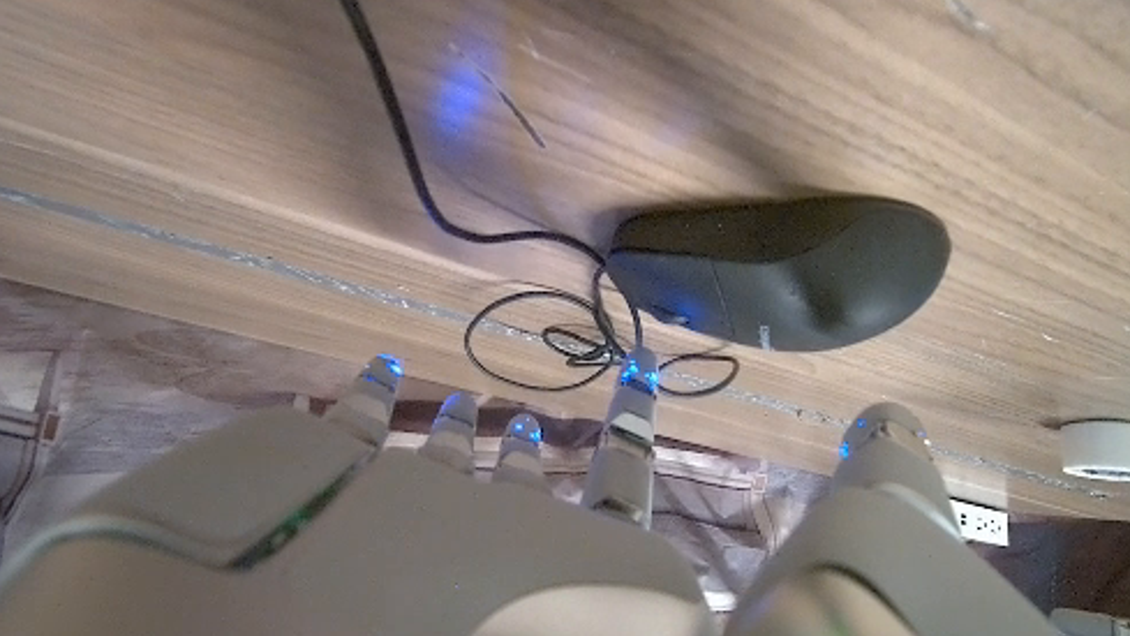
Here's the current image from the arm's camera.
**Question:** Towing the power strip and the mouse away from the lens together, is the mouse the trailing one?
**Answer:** Yes

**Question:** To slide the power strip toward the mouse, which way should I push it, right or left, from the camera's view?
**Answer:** Left

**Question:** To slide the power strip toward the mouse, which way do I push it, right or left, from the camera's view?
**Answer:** Left

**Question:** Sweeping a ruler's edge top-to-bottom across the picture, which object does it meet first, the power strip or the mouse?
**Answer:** The mouse

